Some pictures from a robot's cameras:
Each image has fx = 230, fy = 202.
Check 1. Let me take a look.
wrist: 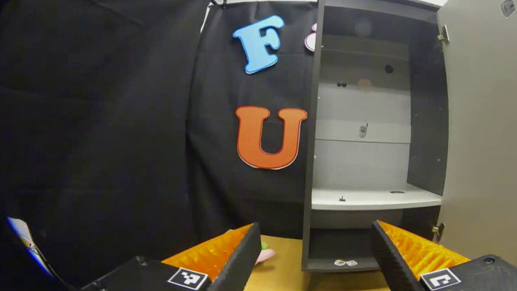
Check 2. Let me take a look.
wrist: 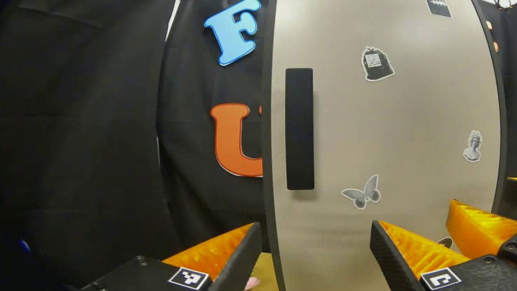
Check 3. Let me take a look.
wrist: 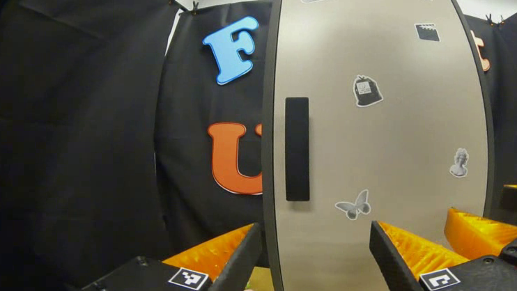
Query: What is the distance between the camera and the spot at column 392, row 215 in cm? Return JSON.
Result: {"result_cm": 24.7}
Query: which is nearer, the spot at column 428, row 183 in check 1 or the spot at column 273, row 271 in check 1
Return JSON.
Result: {"result": "spot at column 428, row 183 in check 1"}
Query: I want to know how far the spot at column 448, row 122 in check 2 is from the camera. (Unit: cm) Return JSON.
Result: {"result_cm": 20.6}
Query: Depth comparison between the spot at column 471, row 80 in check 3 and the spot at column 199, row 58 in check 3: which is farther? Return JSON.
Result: {"result": "spot at column 199, row 58 in check 3"}
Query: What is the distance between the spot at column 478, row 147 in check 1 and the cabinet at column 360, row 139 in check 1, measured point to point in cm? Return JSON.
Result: {"result_cm": 41.0}
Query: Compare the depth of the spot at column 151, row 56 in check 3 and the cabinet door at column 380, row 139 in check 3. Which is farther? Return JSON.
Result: {"result": "spot at column 151, row 56 in check 3"}
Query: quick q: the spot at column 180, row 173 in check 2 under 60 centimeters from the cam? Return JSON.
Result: {"result": false}
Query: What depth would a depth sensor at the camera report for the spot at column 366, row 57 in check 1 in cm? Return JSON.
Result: {"result_cm": 65.5}
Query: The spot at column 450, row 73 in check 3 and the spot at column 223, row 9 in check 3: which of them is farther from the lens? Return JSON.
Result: {"result": "spot at column 223, row 9 in check 3"}
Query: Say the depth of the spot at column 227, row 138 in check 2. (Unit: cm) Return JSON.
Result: {"result_cm": 81.0}
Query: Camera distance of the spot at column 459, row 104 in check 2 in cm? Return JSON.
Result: {"result_cm": 19.9}
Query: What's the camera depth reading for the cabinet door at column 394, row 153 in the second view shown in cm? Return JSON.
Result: {"result_cm": 23.1}
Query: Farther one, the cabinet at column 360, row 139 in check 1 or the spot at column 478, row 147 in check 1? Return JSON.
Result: {"result": "cabinet at column 360, row 139 in check 1"}
